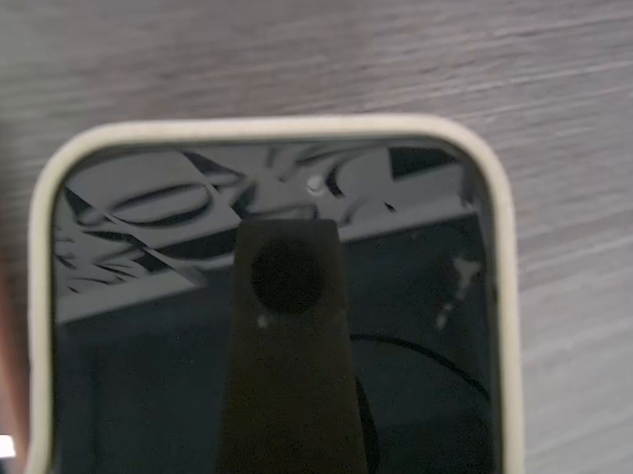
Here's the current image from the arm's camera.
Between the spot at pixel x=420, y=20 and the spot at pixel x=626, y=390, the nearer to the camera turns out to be the spot at pixel x=420, y=20.
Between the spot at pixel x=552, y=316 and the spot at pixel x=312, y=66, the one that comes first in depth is the spot at pixel x=312, y=66.
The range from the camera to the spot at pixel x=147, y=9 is 8.3 centimetres.
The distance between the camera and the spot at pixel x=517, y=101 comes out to 11.3 centimetres.
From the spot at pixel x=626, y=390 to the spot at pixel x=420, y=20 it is 14.1 centimetres.
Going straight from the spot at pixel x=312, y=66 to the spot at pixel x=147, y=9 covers 3.4 centimetres.
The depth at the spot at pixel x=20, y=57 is 7.8 centimetres.
